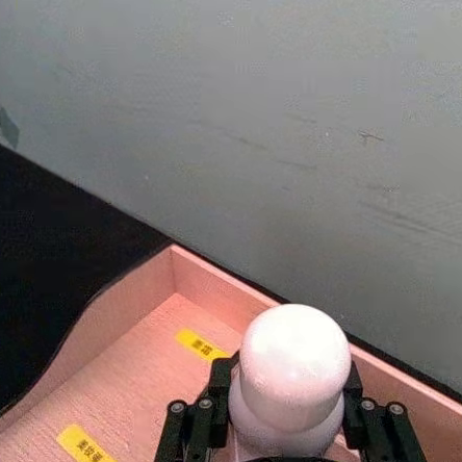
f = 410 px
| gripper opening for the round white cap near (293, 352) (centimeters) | 3.2 |
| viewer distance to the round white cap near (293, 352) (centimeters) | 11.8 |
